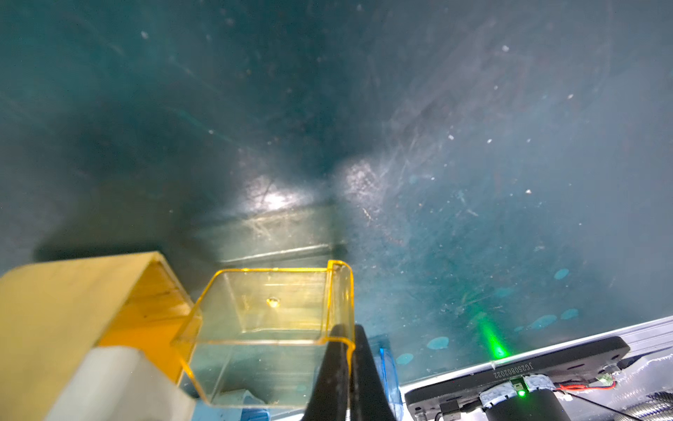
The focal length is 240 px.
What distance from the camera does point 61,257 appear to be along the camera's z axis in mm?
88

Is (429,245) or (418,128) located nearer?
(418,128)

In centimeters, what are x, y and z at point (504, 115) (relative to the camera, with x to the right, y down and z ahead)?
(5.4, -2.8, 7.7)

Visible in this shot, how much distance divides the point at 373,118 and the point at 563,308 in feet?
0.630

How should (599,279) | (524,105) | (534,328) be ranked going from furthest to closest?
(534,328) → (599,279) → (524,105)

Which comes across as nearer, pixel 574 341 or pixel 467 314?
pixel 467 314

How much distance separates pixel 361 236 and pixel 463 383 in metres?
0.210

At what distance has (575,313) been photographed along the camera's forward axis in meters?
0.168

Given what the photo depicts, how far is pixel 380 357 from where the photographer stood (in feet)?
0.526

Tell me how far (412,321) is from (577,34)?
140 millimetres

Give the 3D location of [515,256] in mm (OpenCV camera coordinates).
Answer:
(91, 23, 122)

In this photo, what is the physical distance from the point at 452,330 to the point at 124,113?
0.193 meters

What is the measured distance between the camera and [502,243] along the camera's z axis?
0.114m

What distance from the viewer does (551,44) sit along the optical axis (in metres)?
0.066

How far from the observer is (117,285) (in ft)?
0.253

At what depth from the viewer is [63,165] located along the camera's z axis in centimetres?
7.0

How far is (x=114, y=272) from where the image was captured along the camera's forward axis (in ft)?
0.266
